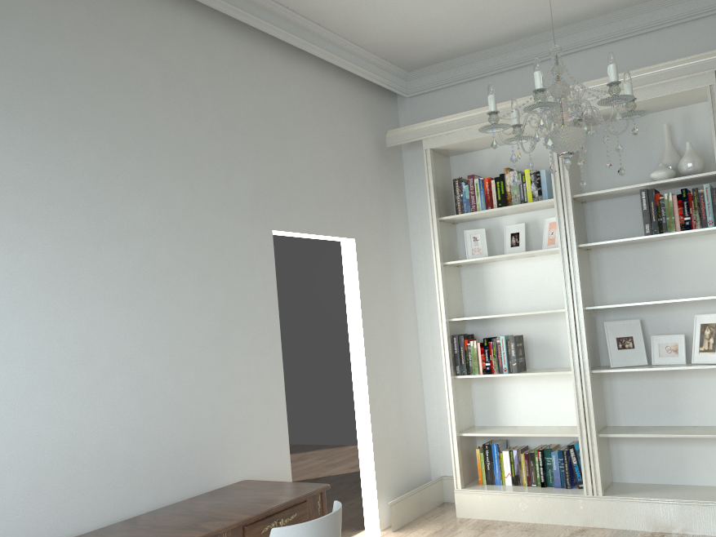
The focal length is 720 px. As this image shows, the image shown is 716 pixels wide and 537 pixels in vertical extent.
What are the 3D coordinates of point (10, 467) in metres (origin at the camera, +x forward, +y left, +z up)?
(2.76, 1.33, -0.76)

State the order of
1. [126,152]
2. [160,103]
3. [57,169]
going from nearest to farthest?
[57,169] < [126,152] < [160,103]

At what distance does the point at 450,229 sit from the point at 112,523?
322cm

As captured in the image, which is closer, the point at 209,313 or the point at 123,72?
the point at 123,72

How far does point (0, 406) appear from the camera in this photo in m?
2.76

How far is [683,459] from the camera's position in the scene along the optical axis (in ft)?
15.2

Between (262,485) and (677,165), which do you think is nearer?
(262,485)

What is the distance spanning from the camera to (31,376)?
2.88 m

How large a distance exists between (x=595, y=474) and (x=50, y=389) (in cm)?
330

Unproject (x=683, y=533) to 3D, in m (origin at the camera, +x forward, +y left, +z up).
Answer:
(4.26, -1.94, -1.58)

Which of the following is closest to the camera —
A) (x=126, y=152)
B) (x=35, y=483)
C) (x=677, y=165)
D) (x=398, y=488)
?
(x=35, y=483)

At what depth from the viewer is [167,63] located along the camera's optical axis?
12.2 ft

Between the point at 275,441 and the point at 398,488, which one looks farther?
the point at 398,488

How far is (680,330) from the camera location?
466 cm

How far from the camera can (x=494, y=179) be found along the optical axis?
5224 millimetres

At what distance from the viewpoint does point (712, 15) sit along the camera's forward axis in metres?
4.61

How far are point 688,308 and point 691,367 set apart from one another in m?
0.49

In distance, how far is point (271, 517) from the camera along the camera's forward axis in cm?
304

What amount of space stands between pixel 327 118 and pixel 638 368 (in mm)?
2585

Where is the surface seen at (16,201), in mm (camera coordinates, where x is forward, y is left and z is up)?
(2920, 1368, 270)

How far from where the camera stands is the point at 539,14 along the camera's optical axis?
15.7 ft

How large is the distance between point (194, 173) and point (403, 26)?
1.89 metres

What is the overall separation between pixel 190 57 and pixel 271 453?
7.21ft
